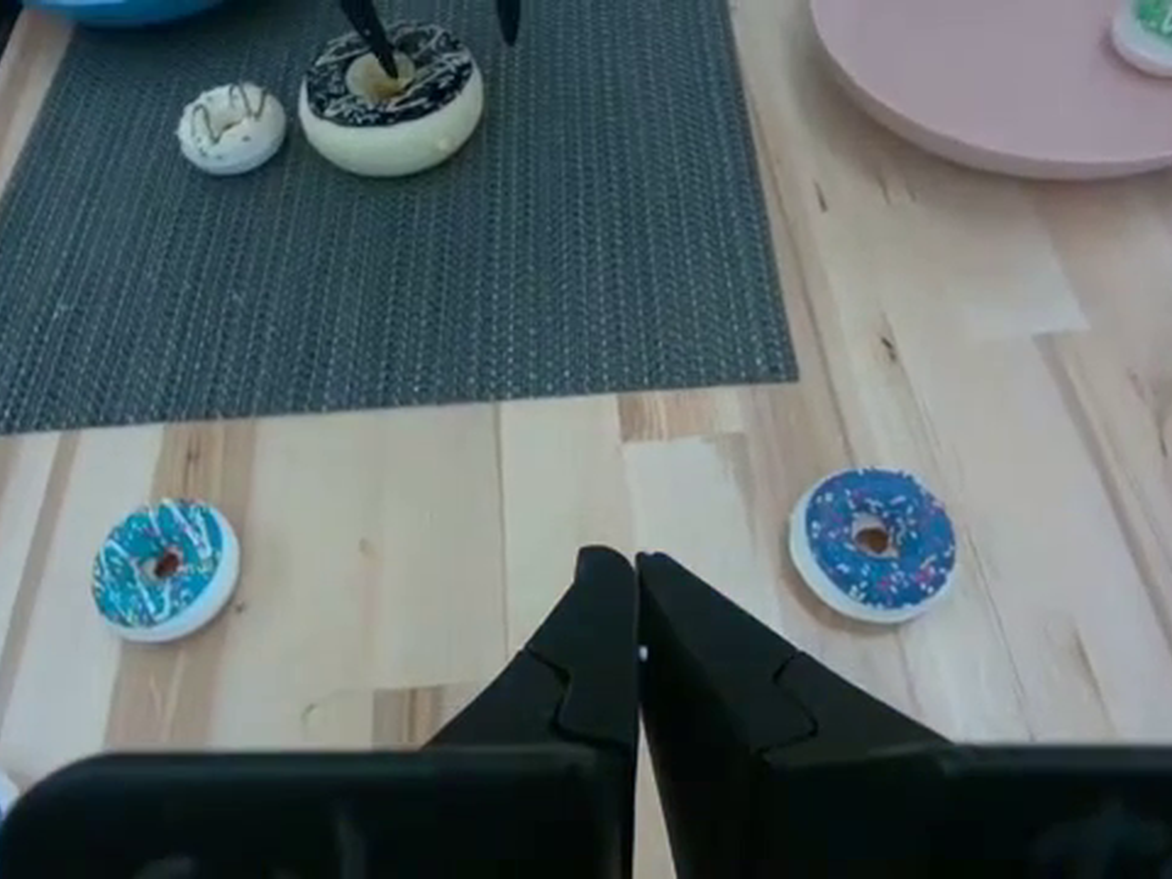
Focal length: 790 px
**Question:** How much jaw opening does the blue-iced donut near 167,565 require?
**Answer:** 4.6cm, roughly.

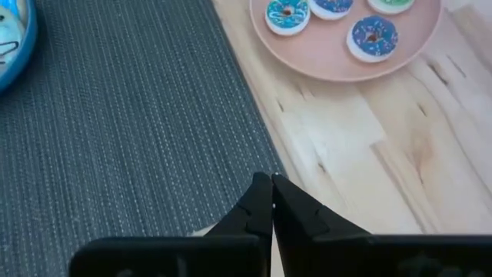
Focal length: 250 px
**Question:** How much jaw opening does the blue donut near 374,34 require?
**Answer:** 4.6cm, roughly.

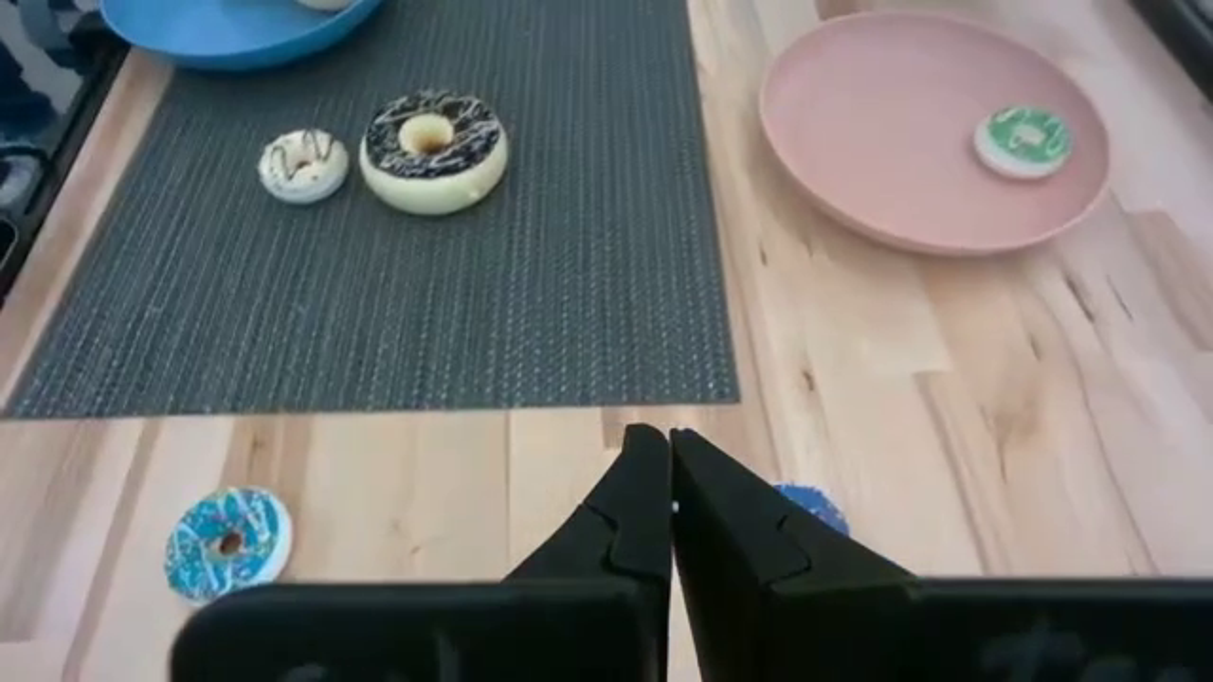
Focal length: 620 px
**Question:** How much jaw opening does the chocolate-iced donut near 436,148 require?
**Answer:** 8.0cm, roughly.

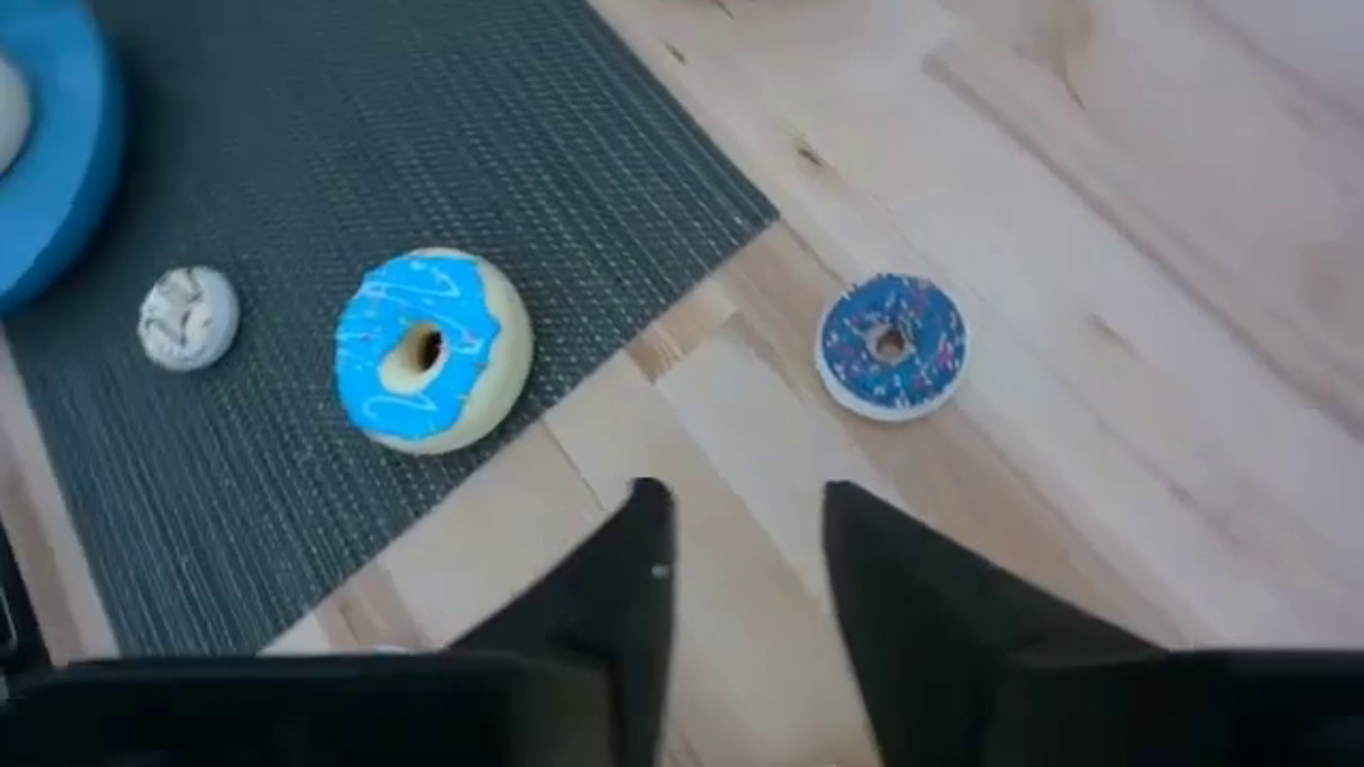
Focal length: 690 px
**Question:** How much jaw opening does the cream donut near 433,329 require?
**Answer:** 8.1cm, roughly.

